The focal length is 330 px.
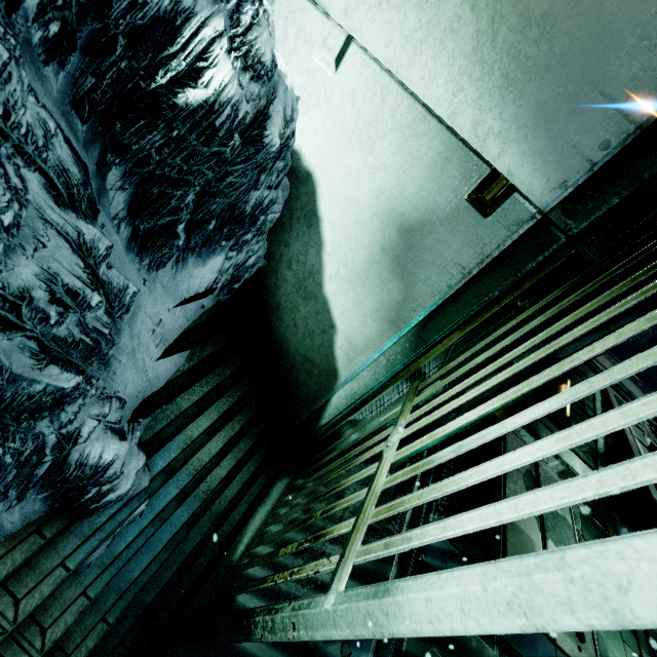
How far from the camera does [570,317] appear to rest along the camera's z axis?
121 cm

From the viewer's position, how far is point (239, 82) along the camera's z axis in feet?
3.36

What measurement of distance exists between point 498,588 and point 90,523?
5.57 feet

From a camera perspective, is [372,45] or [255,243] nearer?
[372,45]

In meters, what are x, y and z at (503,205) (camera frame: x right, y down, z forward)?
(0.81, -0.57, 1.52)

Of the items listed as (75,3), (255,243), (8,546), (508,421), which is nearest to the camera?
(75,3)

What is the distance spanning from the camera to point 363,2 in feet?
4.67

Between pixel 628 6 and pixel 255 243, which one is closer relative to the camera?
pixel 628 6

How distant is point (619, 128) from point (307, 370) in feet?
6.83

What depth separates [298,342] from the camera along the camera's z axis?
7.95ft

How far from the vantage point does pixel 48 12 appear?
27.3 inches

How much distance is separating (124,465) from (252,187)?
1.44 meters

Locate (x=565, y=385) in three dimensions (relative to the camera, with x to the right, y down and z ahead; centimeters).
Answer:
(519, 125, 721)

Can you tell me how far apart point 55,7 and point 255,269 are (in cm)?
151

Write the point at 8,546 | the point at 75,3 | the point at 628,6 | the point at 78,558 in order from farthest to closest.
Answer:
the point at 78,558, the point at 8,546, the point at 628,6, the point at 75,3

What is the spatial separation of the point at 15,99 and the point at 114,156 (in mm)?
362

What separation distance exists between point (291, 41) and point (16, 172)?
151 cm

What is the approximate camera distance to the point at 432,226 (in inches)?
66.3

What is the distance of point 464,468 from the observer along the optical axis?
4227 millimetres

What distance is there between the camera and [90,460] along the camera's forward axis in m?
1.29

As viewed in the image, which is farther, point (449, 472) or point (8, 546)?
point (449, 472)

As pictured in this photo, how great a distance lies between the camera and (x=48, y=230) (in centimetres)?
78

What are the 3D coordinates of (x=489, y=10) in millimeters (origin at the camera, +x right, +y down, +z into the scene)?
(620, -1227, 1269)
